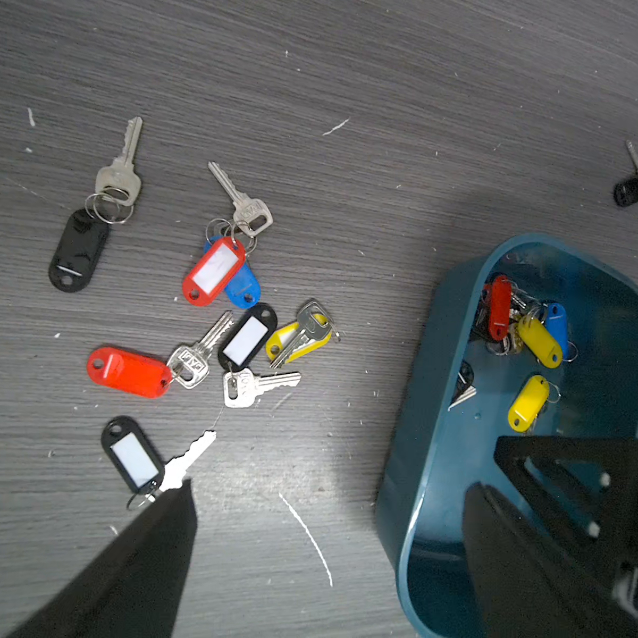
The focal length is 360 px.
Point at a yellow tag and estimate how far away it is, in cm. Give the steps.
Pixel: (534, 335)
Edge pixels: (520, 318), (559, 365)
Size in pixels = sqrt((559 - 520)**2 + (365 - 318)**2) = 61 px
Actual size ~ 5.2 cm
Distance from the camera = focal length * actual size / size in pixels = 360 * 5.2 / 61 = 30.7 cm
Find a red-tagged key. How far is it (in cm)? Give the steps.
Pixel: (123, 370)
Edge pixels: (88, 361), (169, 383)
Size in pixels = sqrt((169 - 88)**2 + (383 - 361)**2) = 84 px
Actual size ~ 4.9 cm
Distance from the camera = focal length * actual size / size in pixels = 360 * 4.9 / 84 = 21.0 cm
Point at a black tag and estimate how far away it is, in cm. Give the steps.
Pixel: (81, 244)
Edge pixels: (62, 291), (92, 216)
Size in pixels = sqrt((92 - 62)**2 + (291 - 216)**2) = 81 px
Actual size ~ 4.5 cm
Distance from the camera = focal length * actual size / size in pixels = 360 * 4.5 / 81 = 20.0 cm
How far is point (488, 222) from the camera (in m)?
0.29
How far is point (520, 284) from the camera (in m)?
0.29
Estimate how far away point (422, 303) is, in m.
0.28
